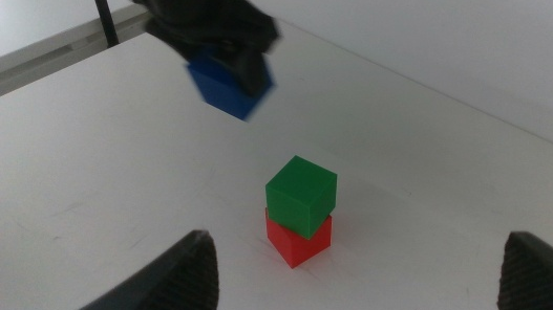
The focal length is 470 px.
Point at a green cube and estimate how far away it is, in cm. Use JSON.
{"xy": [301, 186], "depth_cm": 44.7}
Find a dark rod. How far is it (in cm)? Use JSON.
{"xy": [99, 0], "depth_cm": 79.3}
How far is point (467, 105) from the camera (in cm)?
70.4
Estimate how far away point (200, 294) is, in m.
0.103
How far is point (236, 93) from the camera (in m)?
0.379
